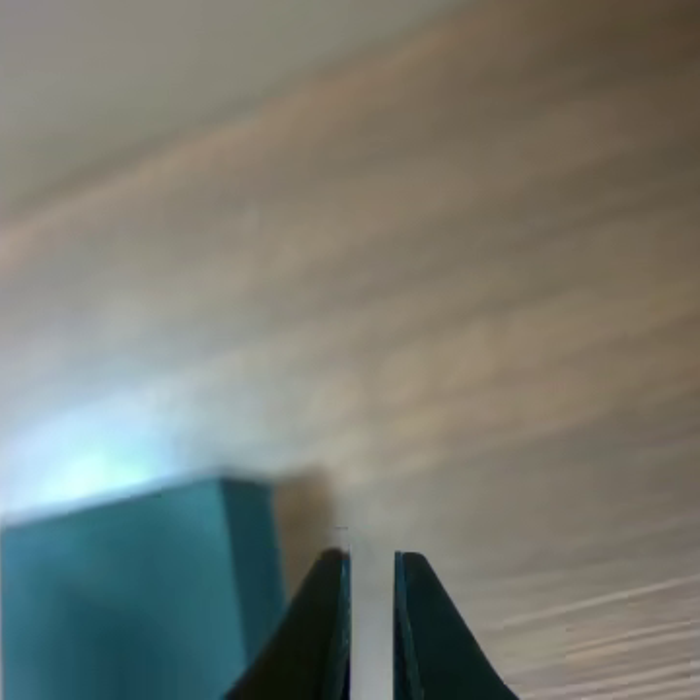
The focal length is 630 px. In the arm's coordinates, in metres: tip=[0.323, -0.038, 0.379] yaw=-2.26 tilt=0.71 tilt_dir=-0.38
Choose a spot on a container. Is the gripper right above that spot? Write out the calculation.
Container: at (137, 582)
Spot straight below the gripper: (509, 522)
Gap right in the image ≈ -0.256 m
Gap up in the image ≈ -0.043 m
Image right, in the arm's axes = (cos(yaw), sin(yaw)) = (cos(-2.26), sin(-2.26)) = (-0.636, -0.772)
Image up, in the arm's axes = (-sin(yaw), cos(yaw)) = (0.772, -0.636)
Move = gap right × image right + gap up × image up = -0.256 × (-0.636, -0.772) + (-0.043) × (0.772, -0.636) = (0.130, 0.225) m
Goal = tip + move = (0.323, -0.038) + (0.130, 0.225) = (0.453, 0.187) m
Distance to move = √(0.130² + 0.225²) = 0.260 m
Lined up (within 0.02 m)? 0.260 ≥ 0.02, so no
